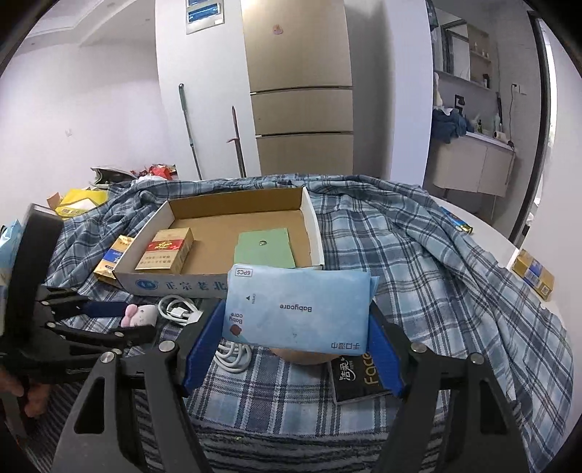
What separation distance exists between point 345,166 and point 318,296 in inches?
46.89

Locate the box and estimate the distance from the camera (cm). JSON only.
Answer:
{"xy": [167, 283], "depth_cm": 20.8}

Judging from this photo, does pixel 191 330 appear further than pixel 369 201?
No

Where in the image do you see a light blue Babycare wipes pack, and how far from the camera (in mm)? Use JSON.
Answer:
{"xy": [296, 309], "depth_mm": 110}

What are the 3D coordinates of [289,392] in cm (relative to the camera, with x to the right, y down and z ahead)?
(-0.1, 11.6, 14.6)

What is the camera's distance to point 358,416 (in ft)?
0.404

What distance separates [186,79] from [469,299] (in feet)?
6.719

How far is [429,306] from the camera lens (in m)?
0.191

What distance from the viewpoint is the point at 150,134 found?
102.00 inches

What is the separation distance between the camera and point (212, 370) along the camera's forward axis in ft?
0.531

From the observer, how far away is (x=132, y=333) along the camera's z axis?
147 mm

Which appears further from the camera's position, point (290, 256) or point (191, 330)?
point (290, 256)

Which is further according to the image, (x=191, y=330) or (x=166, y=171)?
(x=166, y=171)

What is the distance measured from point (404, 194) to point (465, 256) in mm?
154

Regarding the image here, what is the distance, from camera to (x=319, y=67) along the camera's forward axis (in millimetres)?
853

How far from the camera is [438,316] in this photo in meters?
0.177

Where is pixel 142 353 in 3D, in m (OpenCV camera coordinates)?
(-0.146, 0.109, 0.165)

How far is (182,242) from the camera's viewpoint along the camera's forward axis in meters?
0.275

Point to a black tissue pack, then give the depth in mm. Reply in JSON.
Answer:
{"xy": [360, 375], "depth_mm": 134}

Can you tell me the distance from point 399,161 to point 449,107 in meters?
0.762
